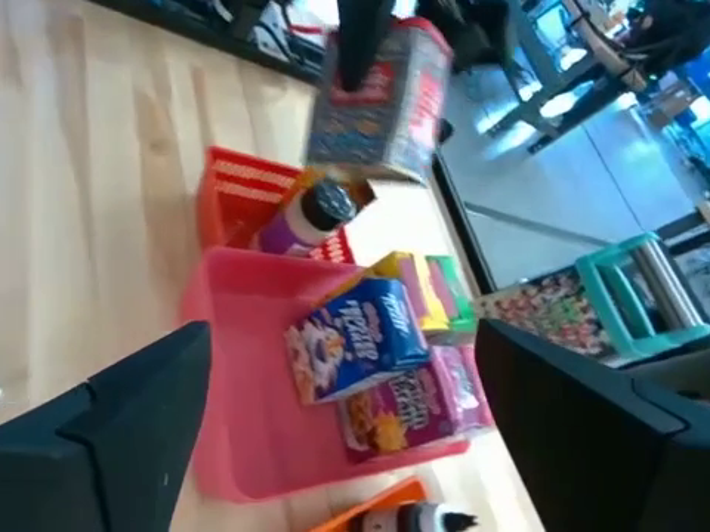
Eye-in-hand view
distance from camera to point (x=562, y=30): 3388 mm
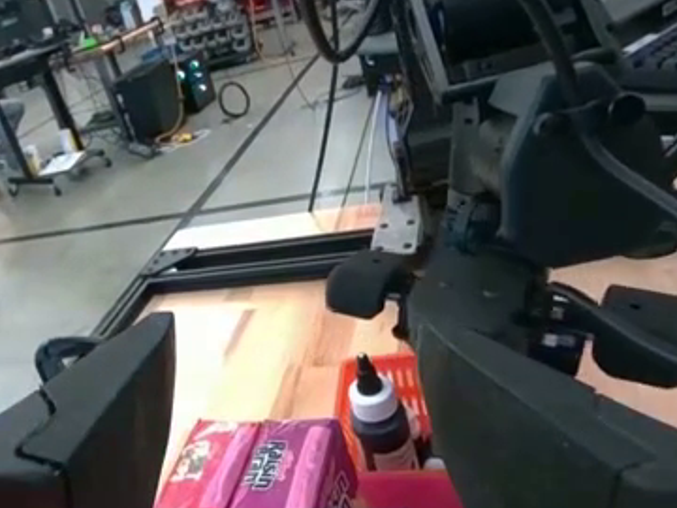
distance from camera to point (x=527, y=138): 241 mm
